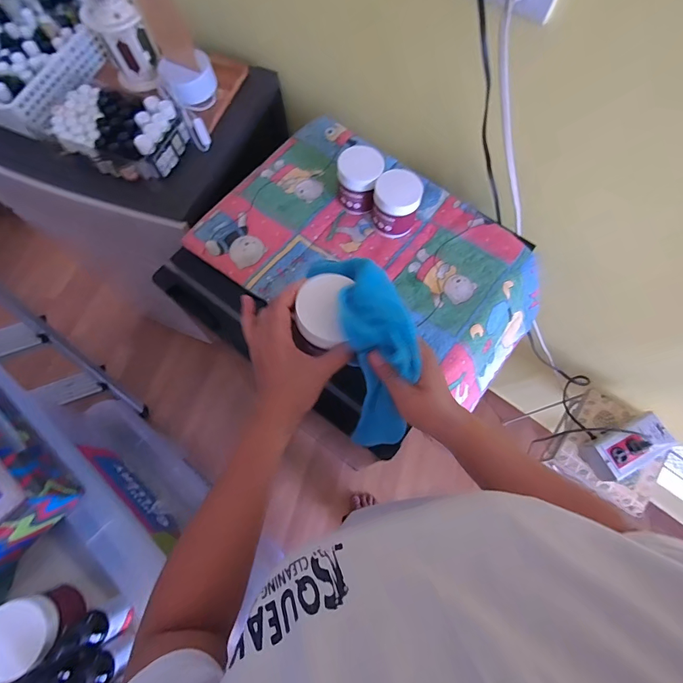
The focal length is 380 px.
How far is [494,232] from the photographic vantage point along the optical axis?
0.62 metres

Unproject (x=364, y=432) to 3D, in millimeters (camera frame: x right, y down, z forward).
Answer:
(26, 98, 408)

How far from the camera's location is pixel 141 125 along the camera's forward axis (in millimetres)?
630

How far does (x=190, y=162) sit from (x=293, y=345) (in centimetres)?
53.4

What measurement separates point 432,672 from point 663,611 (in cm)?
11.9

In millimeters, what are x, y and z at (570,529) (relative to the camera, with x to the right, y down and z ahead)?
(150, 123, 247)

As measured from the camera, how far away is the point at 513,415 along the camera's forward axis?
1.33m

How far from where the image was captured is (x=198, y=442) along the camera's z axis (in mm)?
1449

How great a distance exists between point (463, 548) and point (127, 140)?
0.73 meters

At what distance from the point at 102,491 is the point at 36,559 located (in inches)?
4.31

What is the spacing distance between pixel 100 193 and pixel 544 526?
80.8cm

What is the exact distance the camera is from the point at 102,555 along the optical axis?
49.9 centimetres

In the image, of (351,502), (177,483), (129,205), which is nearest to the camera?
(129,205)

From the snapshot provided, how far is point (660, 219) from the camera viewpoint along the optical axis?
22.24 inches

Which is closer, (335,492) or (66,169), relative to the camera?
(66,169)

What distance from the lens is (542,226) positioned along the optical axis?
735 millimetres

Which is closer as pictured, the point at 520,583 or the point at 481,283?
the point at 520,583

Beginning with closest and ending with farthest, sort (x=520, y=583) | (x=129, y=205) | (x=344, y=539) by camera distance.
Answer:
(x=520, y=583)
(x=344, y=539)
(x=129, y=205)

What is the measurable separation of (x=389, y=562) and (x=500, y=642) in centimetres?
7.5

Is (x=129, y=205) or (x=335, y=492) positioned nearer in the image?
(x=129, y=205)

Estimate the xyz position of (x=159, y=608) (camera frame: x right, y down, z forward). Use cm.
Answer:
(-14.6, 21.4, 30.7)

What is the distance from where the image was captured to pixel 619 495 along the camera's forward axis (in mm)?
820

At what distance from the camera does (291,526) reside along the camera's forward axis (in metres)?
1.24
